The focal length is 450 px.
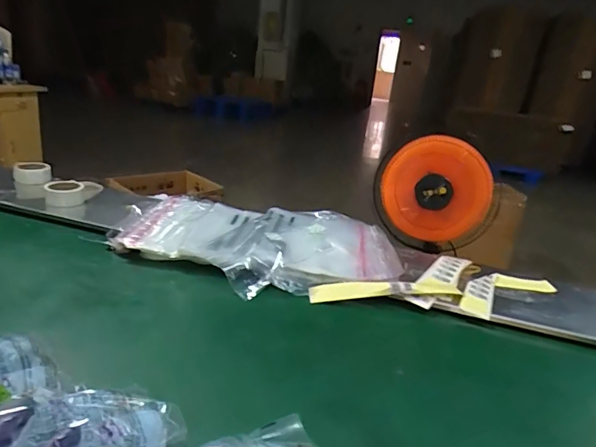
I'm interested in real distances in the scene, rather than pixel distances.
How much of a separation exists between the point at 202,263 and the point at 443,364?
19.72 inches

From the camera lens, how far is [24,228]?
1065mm

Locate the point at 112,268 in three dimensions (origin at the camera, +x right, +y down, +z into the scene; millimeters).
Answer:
(-368, 90, 900)

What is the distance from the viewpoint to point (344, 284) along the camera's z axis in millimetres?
908

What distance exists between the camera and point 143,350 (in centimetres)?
71.1

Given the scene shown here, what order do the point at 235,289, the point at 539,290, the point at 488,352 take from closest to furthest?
1. the point at 488,352
2. the point at 235,289
3. the point at 539,290

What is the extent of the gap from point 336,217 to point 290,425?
0.648m

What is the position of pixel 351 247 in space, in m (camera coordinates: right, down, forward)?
(0.120, 0.055, 1.023)

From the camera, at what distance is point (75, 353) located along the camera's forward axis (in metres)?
0.689

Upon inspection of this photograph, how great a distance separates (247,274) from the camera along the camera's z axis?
2.905ft

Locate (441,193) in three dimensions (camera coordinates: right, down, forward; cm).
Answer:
(36.4, -7.6, 115.0)

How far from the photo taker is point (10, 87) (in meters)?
2.337

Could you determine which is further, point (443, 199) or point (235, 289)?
point (443, 199)

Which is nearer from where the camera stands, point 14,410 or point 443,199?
point 14,410

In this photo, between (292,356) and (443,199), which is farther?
(443,199)

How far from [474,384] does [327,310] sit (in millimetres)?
283

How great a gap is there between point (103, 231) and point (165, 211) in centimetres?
14.8

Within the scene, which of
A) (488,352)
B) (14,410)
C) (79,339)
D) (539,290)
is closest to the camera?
(14,410)

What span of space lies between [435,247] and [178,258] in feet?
2.257

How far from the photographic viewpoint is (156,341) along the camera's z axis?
0.727 metres

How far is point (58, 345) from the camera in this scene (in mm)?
694

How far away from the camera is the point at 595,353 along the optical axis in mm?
799

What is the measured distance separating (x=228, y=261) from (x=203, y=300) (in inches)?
4.15
